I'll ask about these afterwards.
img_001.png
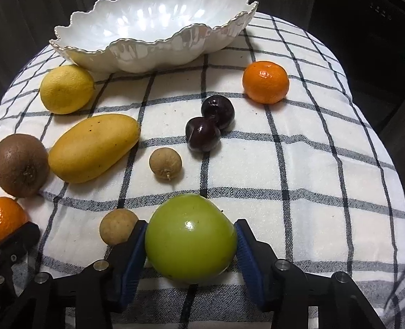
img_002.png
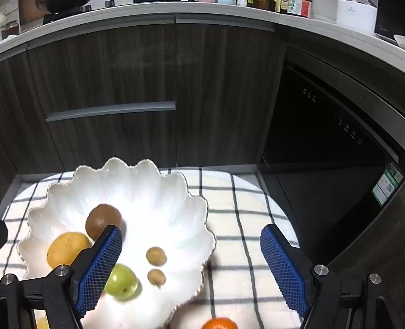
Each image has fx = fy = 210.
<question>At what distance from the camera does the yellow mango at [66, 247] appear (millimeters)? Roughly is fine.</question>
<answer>240mm</answer>
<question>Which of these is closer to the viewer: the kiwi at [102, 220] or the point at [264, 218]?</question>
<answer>the kiwi at [102, 220]</answer>
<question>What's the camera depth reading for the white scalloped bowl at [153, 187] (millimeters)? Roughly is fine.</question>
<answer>344mm</answer>
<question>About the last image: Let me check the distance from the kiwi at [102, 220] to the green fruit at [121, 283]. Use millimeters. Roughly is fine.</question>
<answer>97mm</answer>
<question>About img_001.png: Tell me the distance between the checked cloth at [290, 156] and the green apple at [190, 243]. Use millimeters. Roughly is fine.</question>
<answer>119mm</answer>
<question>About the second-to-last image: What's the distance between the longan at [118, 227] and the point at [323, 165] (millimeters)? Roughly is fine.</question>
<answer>165mm</answer>
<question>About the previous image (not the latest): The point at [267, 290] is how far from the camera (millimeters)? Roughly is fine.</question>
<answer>63mm</answer>
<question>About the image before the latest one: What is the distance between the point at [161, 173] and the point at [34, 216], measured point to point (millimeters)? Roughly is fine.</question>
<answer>120mm</answer>
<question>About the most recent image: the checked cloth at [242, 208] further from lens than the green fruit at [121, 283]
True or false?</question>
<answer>true</answer>
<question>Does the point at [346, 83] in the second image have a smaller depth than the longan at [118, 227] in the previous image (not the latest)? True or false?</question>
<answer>false</answer>
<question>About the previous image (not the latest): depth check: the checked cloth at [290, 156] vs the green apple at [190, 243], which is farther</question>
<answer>the checked cloth</answer>
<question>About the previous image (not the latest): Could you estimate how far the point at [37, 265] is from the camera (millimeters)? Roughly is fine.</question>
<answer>111mm</answer>
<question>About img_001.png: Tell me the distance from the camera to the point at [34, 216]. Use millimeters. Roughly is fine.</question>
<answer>133mm</answer>
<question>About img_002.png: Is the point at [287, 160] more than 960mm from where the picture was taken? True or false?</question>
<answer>false</answer>
